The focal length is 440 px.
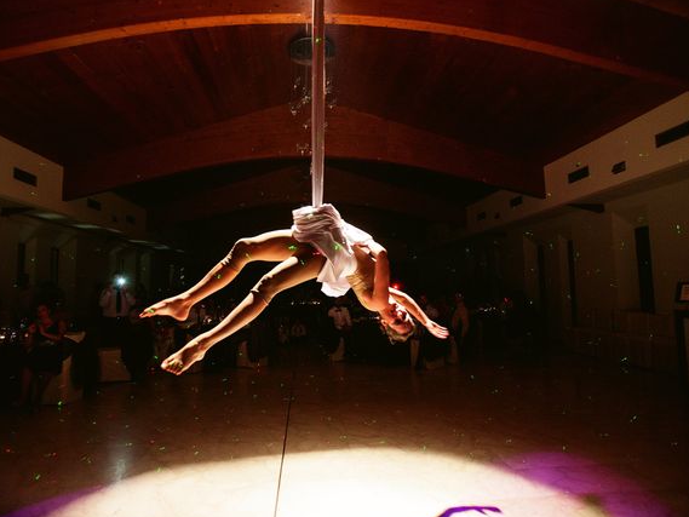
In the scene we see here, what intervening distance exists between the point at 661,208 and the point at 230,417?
6.33 meters

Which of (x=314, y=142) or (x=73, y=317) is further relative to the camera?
(x=73, y=317)

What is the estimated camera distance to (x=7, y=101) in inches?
189

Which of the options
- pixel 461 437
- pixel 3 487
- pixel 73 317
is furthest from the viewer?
pixel 73 317

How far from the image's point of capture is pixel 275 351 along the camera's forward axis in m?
8.88

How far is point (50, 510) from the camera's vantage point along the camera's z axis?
2.38m

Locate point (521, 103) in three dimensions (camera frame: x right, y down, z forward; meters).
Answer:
(2.27, -2.00, 5.74)

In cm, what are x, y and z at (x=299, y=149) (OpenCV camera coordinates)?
(-70, -168, 677)

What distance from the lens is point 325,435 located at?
3695 millimetres

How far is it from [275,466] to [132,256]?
9.95 meters

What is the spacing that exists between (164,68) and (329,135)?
266 centimetres

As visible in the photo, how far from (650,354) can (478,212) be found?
16.0ft

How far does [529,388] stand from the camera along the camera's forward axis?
528cm

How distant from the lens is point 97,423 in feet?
12.8

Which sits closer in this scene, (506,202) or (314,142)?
(314,142)

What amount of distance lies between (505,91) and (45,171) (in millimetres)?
6536

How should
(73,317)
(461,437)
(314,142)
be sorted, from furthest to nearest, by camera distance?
1. (73,317)
2. (461,437)
3. (314,142)

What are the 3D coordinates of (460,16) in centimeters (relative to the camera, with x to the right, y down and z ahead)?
(96, -201, 368)

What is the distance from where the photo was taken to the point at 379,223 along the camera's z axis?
13.8 metres

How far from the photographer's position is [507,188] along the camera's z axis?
24.6 ft

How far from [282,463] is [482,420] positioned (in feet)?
6.38

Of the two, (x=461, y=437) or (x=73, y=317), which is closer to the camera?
(x=461, y=437)

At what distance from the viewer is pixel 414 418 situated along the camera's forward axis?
4149 millimetres
